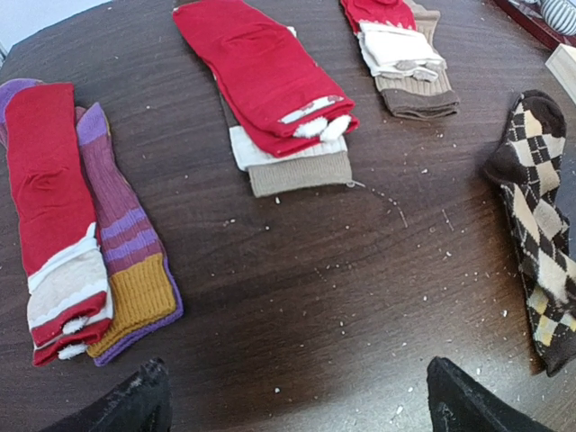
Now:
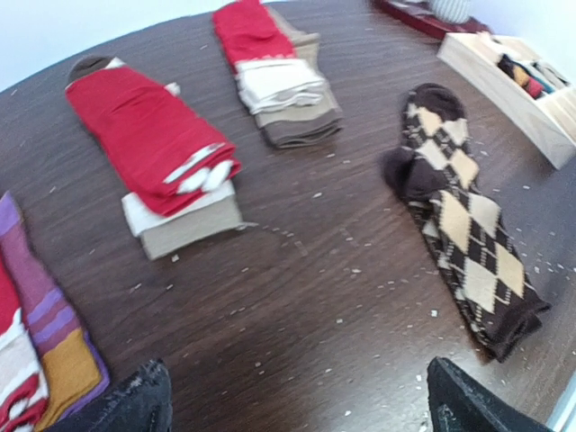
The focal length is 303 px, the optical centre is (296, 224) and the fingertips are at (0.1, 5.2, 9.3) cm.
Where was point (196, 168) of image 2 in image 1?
[314, 116]
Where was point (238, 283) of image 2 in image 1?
[337, 240]
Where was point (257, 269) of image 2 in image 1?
[359, 230]
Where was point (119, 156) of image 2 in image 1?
[230, 86]
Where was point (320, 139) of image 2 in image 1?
[434, 117]
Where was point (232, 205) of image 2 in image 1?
[345, 161]
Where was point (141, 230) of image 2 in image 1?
[247, 165]
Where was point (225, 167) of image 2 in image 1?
[344, 122]
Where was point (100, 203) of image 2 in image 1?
[201, 130]
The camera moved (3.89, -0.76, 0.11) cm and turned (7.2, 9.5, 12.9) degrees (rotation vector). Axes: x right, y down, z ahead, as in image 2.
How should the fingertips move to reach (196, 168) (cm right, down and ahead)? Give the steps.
In image 1: (314, 116)
Lens distortion: too large to triangulate
Estimated depth ≈ 22.1 cm
Right of the camera ≈ -7.6 cm
Down from the camera ≈ -4.3 cm
Offset = (right, down, depth) - fingertips = (-7.6, -4.3, 22.1) - (0.1, 5.2, 9.3) = (-7.7, -9.5, 12.8) cm
Is that point where the fingertips would close? no
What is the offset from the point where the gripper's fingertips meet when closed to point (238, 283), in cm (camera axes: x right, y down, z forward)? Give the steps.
In image 1: (337, 240)
Lens distortion: small
Corrected for the turn = (337, 240) rotated by (-7.2, -9.5, -12.9) degrees = (294, 274)
Parallax in x = 294 - 238 = 56 px
Pixels from centre = 294 - 296 = -2 px
Depth = (focal length · move right - pixels from centre · move ahead) / parallax = (303 · 3.89 - (-2) · 0.11) / 56 = (1178.67 - (-0.22)) / 56 = 1178.89 / 56 = 21.1 cm
Right of the camera ≈ -4.2 cm
Down from the camera ≈ 4.2 cm
Offset = (right, down, depth) - fingertips = (-4.2, 4.2, 21.1) - (0.1, 5.2, 9.3) = (-4.3, -1.0, 11.8) cm
Is that point where the fingertips would close? no
